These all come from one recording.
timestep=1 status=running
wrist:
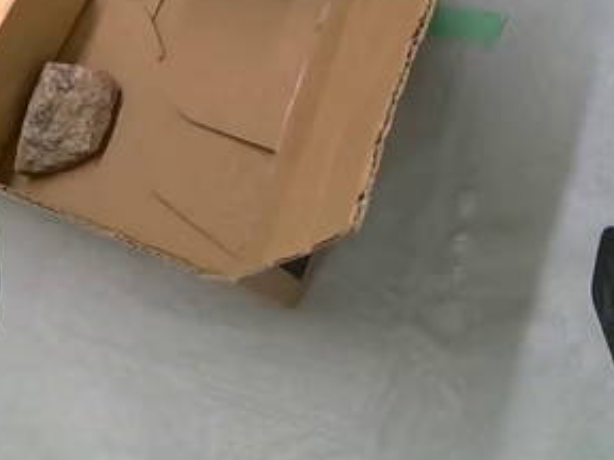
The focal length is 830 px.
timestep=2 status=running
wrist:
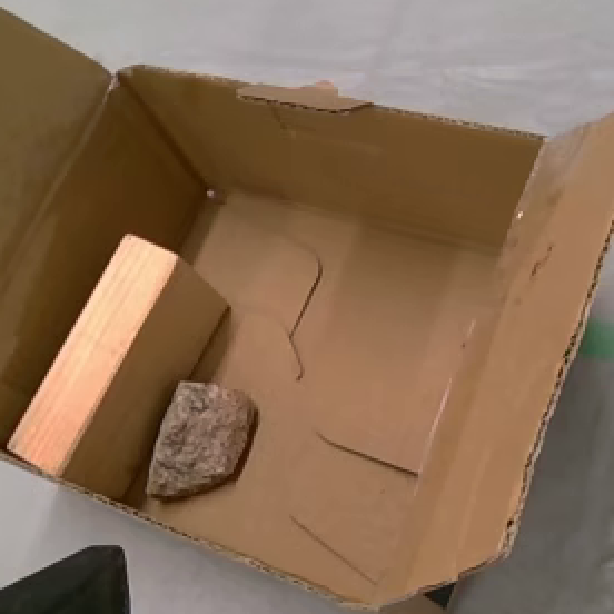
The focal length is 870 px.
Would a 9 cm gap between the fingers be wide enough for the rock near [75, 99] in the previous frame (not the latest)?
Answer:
yes
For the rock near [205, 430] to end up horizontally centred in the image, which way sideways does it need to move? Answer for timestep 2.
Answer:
right
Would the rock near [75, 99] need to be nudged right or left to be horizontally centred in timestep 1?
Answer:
right
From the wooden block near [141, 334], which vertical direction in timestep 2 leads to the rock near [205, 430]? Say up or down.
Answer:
down
